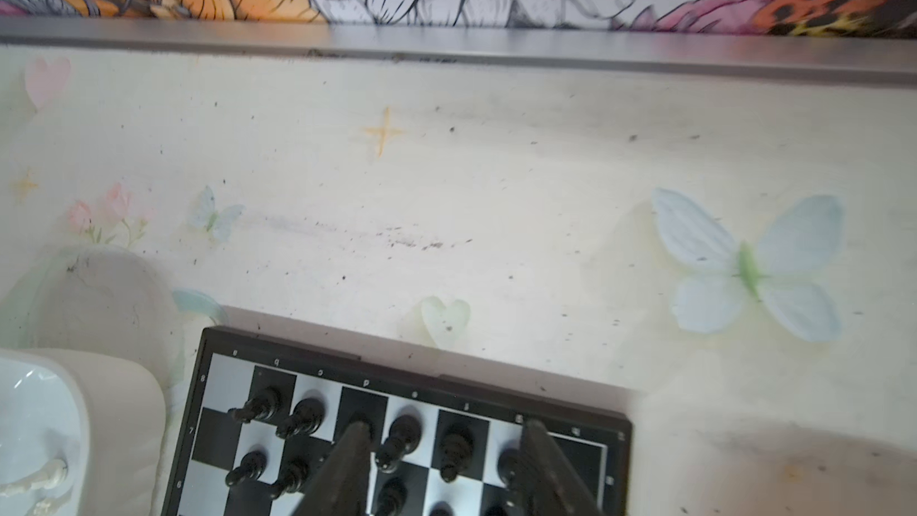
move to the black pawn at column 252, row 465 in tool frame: Left: 0.118 m, down: 0.140 m, forward: 0.087 m.
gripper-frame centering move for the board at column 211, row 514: Left: 0.148 m, down: 0.173 m.
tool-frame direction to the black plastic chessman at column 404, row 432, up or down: Down.
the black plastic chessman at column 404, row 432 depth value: 0.219 m.
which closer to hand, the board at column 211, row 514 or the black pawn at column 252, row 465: The black pawn.
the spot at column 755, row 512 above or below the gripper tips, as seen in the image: Below.
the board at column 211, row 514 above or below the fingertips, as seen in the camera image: Below.
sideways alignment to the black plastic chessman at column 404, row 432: Left: 0.021 m.
